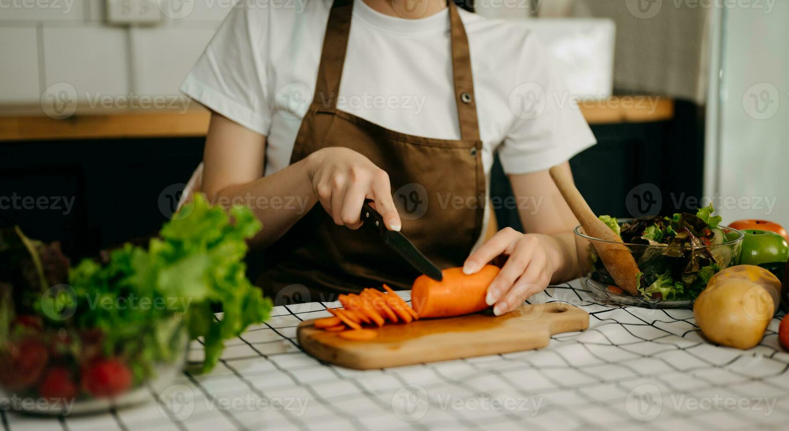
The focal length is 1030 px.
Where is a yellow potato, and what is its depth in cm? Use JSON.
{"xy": [738, 306], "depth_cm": 102.6}
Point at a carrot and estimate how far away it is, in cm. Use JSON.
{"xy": [452, 292], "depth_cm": 107.6}
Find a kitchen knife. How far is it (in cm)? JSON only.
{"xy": [400, 243], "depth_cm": 108.5}
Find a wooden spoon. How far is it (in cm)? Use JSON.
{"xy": [599, 230], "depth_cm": 117.5}
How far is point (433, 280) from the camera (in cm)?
108.3
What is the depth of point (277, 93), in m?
1.412
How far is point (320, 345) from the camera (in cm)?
100.4
